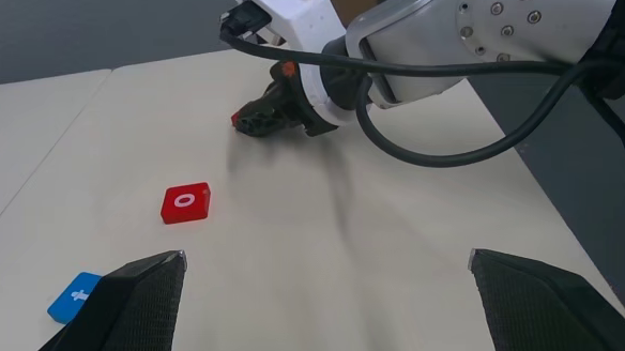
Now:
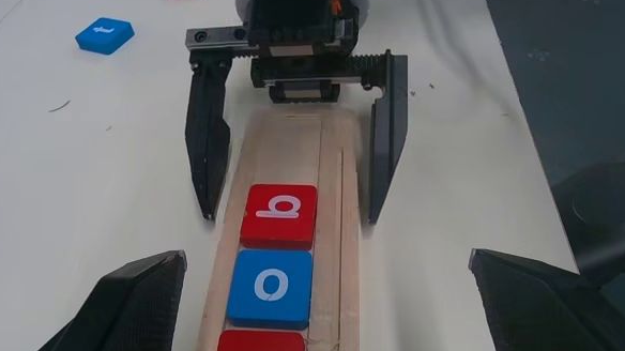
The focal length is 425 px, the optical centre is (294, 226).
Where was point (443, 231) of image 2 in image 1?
out of view
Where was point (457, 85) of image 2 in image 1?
hidden
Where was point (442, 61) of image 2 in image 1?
hidden
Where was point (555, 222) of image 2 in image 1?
out of view
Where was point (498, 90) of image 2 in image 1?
hidden
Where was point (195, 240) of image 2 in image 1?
out of view
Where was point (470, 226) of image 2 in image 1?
out of view
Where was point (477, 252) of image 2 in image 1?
on the gripper
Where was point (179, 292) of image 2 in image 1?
on the gripper
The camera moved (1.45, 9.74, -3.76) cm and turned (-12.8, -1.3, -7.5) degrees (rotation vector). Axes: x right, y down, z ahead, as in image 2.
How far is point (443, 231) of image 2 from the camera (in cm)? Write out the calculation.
Same point in image 1: out of view, so can't triangulate
Depth ≈ 19.8 cm
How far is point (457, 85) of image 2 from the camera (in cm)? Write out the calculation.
Same point in image 1: hidden, so can't triangulate
Depth ≈ 26.2 cm
